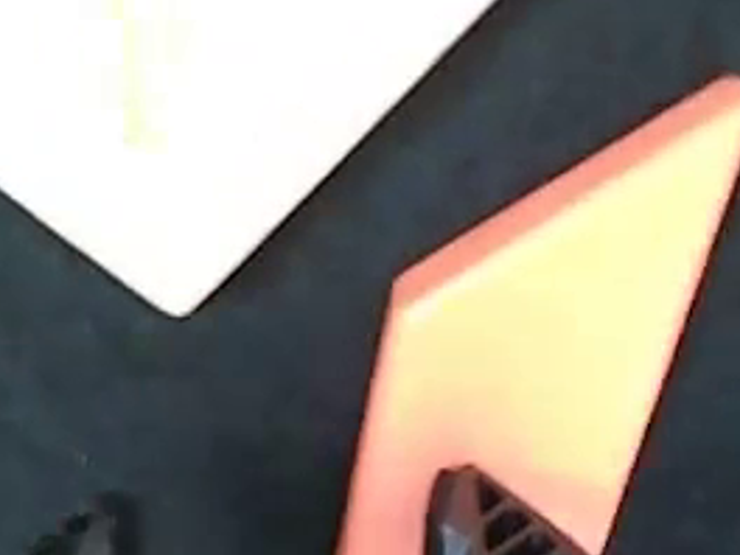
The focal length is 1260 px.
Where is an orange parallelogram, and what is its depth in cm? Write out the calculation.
Location: (528, 337)
Edge pixels: (386, 332), (647, 426)
Size in pixels = sqrt((647 - 386)**2 + (426 - 332)**2) = 277 px
Physical size ~ 2.9 cm
Depth = focal length * physical size / size in pixels = 1260 * 2.9 / 277 = 13.2 cm
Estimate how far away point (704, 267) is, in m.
0.12
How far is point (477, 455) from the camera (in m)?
0.13
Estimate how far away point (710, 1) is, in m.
0.11
